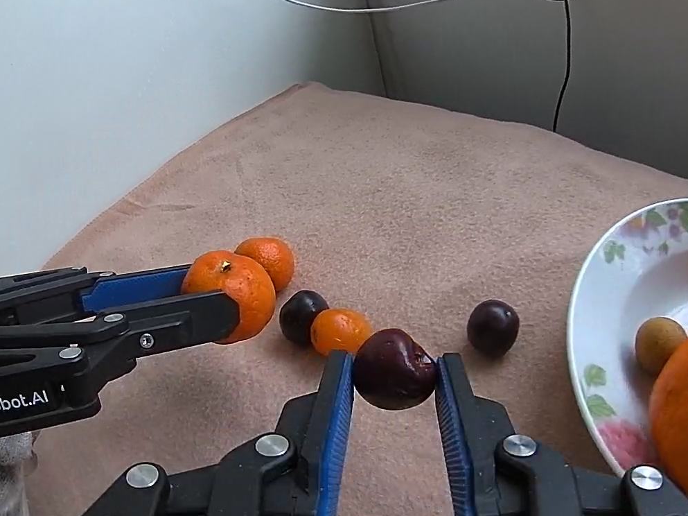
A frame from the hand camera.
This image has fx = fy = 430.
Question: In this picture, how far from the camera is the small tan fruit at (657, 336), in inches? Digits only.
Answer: 5.9

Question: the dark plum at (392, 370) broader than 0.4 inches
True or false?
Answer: true

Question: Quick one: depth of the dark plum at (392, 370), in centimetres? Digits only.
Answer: 11.1

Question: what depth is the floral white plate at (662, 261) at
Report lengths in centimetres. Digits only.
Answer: 18.5

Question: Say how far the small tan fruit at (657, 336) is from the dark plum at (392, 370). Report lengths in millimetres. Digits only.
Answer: 117

